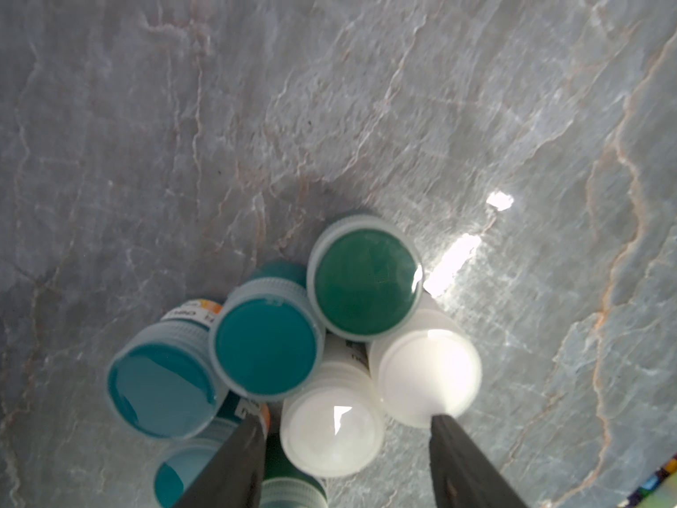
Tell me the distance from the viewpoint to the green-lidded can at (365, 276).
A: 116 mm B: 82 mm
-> B
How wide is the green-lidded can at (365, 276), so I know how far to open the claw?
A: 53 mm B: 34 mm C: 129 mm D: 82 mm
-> B
